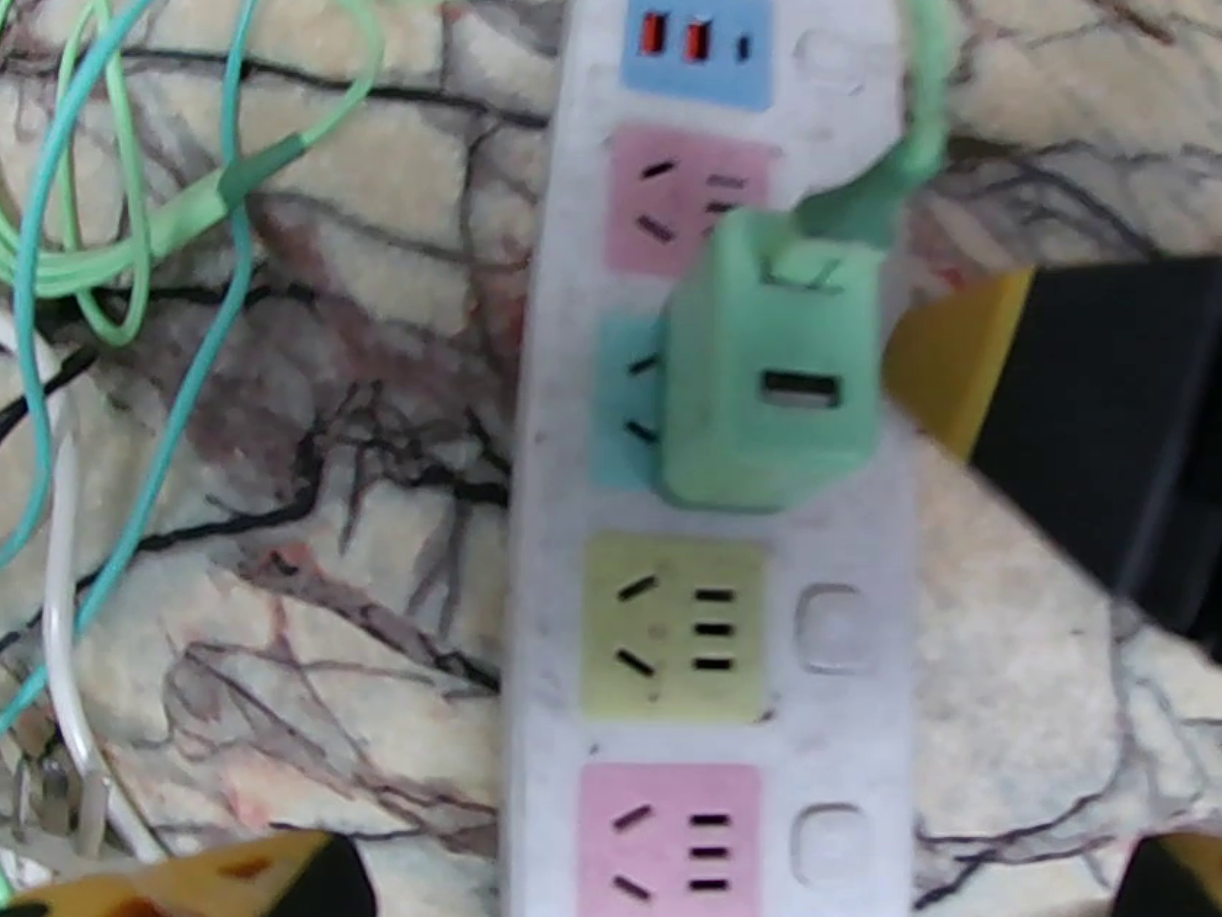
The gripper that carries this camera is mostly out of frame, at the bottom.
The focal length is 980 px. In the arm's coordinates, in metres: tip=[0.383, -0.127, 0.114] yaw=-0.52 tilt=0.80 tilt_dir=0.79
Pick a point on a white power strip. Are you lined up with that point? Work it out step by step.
White power strip: pixel (707, 680)
Going straight down, the gripper lands at: (592, 796)
Offset right in the picture ≈ 0.020 m
Offset up in the picture ≈ 0.021 m
Picture right, in the arm's axes = (cos(yaw), sin(yaw)) = (cos(-0.52), sin(-0.52)) = (0.868, -0.497)
Picture up, in the arm's axes = (-sin(yaw), cos(yaw)) = (0.497, 0.868)
Move = offset right · picture right + offset up · picture up = 0.020 · (0.868, -0.497) + 0.021 · (0.497, 0.868) = (0.028, 0.008) m
New position = tip + move = (0.383, -0.127) + (0.028, 0.008) = (0.411, -0.119) m
Length of the move = √(0.028² + 0.008²) = 0.029 m
Lined up (within 0.02 m)? 0.029 ≥ 0.02, so no
